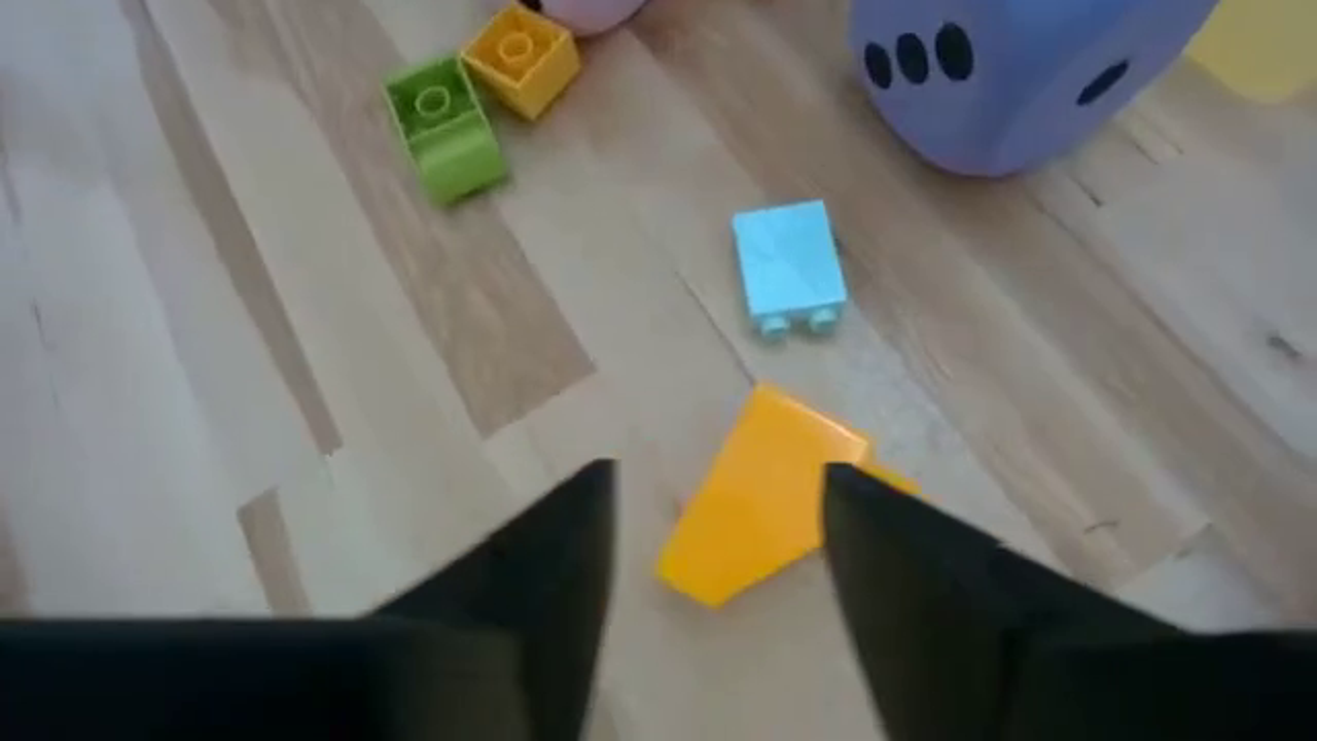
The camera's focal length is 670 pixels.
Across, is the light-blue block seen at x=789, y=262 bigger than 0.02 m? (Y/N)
Y
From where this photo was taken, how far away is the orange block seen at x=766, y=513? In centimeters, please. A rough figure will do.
The depth is 18 cm.
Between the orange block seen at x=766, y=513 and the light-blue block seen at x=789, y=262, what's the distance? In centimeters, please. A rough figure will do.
roughly 9 cm
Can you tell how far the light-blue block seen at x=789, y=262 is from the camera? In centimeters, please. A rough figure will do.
22 cm.
